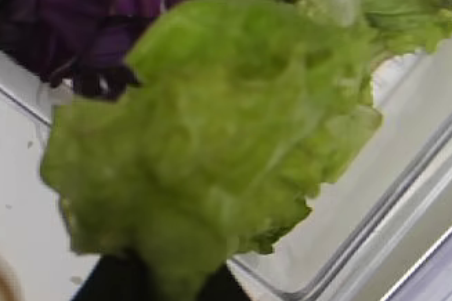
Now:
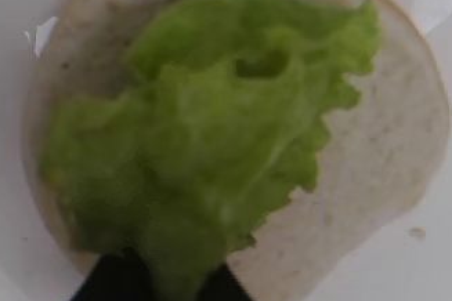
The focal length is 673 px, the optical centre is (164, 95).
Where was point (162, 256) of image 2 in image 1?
on the gripper
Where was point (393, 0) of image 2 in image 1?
out of view
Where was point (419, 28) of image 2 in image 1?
out of view
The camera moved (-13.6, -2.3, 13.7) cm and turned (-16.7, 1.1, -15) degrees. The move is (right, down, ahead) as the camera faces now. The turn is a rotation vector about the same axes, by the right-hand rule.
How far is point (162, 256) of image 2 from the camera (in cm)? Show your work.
Same point in image 1: it moves with the camera, so can't triangulate
Estimated depth ≈ 10.2 cm
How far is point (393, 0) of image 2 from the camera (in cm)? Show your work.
Same point in image 1: out of view, so can't triangulate
Estimated depth ≈ 14.0 cm
